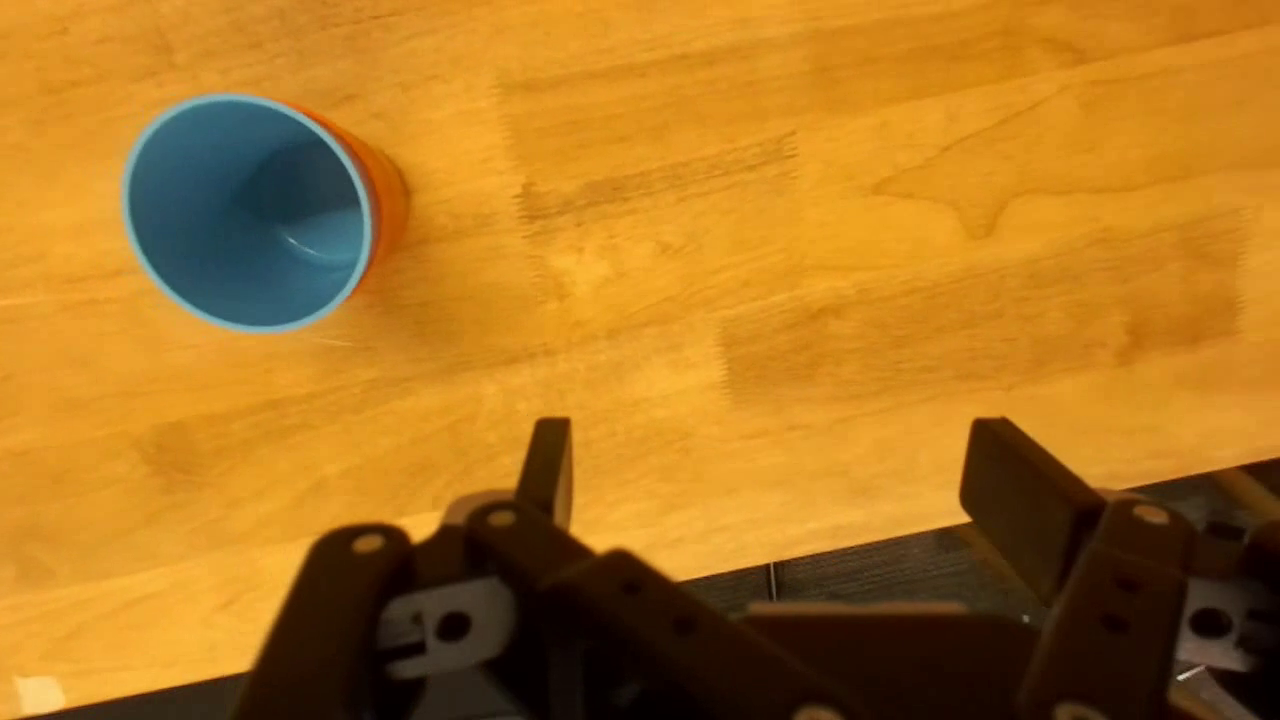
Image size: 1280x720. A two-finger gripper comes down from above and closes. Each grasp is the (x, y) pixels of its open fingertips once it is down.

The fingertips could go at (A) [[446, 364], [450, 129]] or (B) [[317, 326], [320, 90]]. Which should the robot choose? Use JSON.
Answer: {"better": "B", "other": "misses"}

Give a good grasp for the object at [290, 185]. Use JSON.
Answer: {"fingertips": [[321, 99], [375, 295]]}

